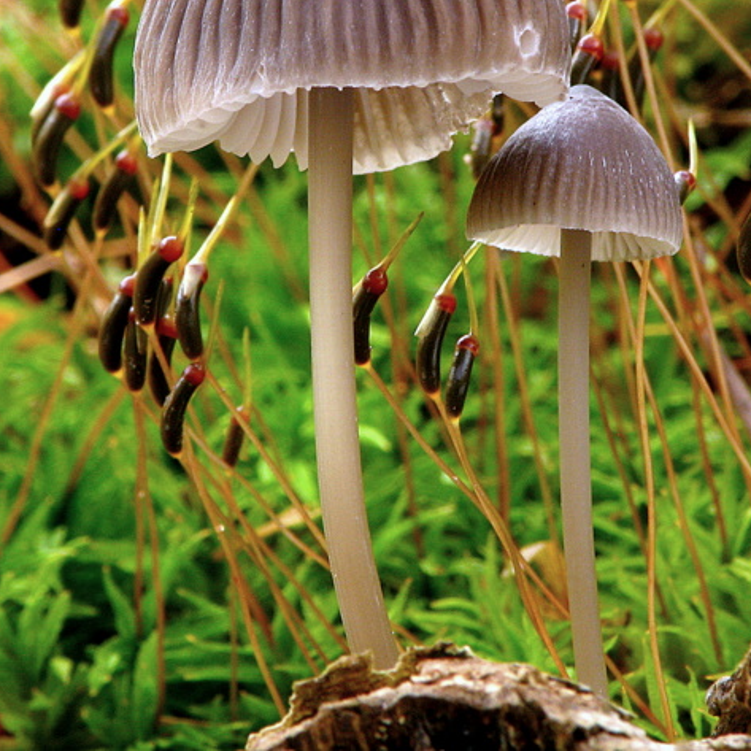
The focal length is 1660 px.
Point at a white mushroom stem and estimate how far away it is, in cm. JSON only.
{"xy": [342, 373], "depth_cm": 7.2}
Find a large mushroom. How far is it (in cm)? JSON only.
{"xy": [345, 88], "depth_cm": 7.1}
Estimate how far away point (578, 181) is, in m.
0.070
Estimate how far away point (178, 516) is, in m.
0.108
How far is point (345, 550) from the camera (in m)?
0.073
